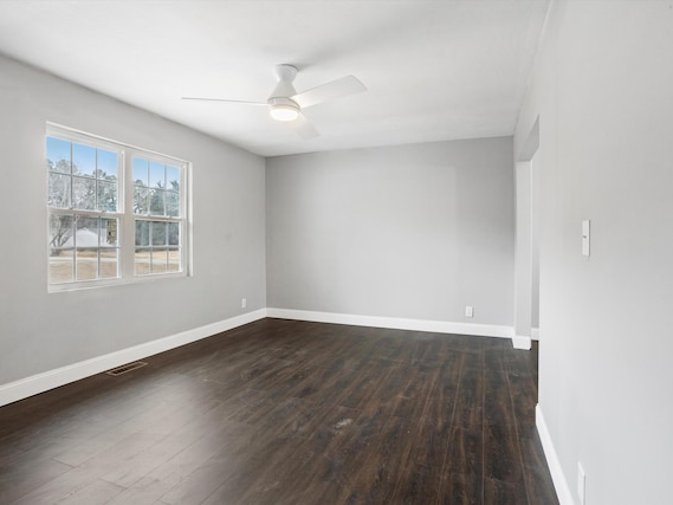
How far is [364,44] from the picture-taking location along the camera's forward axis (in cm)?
253

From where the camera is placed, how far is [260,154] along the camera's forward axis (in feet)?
18.7

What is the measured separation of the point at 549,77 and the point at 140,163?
12.6ft

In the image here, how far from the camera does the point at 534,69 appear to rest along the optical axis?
277cm

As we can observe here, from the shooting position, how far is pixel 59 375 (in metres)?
3.08

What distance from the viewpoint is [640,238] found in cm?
97

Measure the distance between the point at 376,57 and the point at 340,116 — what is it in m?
1.29

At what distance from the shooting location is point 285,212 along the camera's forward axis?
229 inches

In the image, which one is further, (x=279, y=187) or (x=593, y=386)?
(x=279, y=187)

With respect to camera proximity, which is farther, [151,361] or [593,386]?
[151,361]

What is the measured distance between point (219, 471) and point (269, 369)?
1571mm

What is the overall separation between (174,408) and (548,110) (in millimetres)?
3252

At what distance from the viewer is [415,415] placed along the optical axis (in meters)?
2.63

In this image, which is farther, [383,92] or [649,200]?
[383,92]

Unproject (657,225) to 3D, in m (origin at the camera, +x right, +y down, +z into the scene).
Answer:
(0.77, -0.07, 0.88)

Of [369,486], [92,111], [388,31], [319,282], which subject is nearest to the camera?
[369,486]

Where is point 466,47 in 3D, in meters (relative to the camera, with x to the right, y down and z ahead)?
(0.92, -1.45, 2.58)

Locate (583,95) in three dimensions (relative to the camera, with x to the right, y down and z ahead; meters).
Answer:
(0.99, -0.63, 1.47)

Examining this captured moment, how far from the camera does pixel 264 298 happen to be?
594 cm

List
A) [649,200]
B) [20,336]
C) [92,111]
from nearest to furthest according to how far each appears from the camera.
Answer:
[649,200], [20,336], [92,111]

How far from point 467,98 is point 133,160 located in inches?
136

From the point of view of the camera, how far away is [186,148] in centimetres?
439

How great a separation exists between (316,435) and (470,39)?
2.83 m
